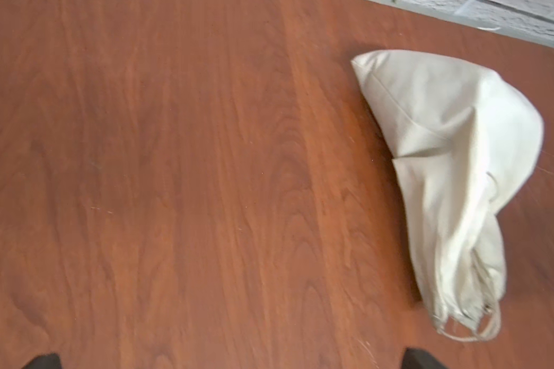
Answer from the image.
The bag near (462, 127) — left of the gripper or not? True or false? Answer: False
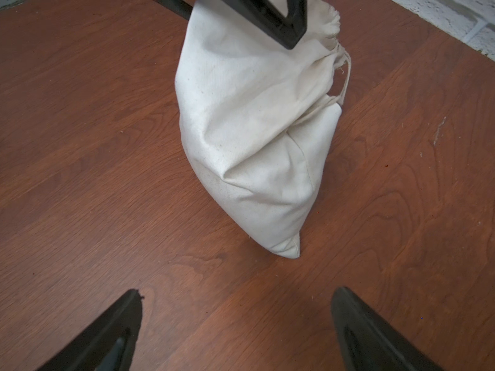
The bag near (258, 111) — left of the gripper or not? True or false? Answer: False
